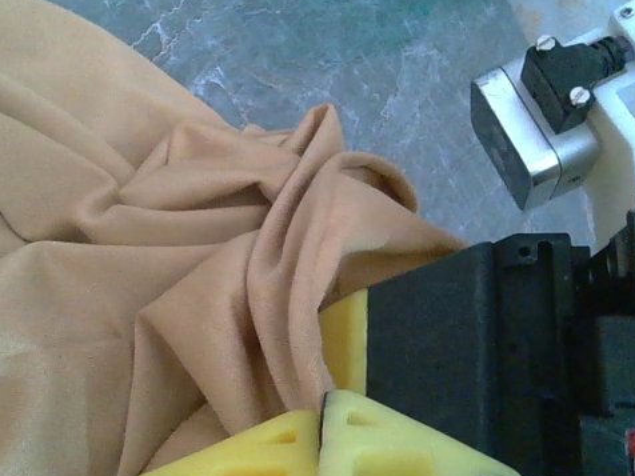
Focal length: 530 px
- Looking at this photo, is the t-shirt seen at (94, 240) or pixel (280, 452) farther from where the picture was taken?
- The t-shirt seen at (94, 240).
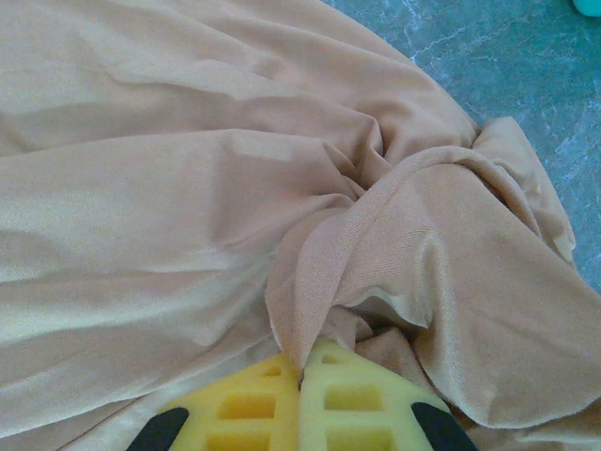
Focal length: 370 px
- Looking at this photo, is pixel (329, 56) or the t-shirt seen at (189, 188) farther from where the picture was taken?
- Pixel (329, 56).
